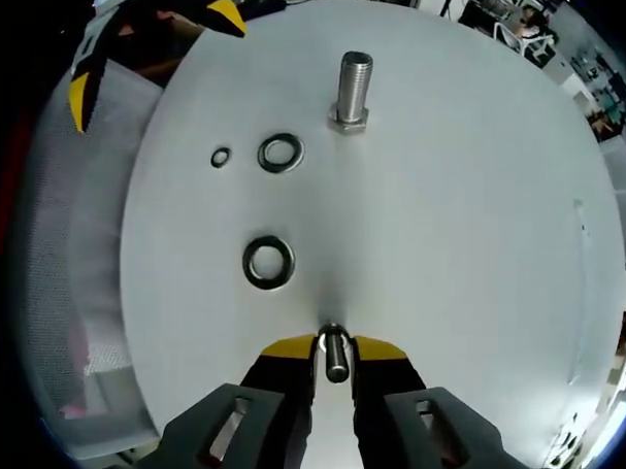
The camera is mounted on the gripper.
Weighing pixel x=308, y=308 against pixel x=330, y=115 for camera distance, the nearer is pixel x=308, y=308.
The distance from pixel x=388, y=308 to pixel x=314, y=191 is 9.2 cm.
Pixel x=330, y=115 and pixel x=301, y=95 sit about 4.1 cm from each other.
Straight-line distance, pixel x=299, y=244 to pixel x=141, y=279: 14.4 cm.
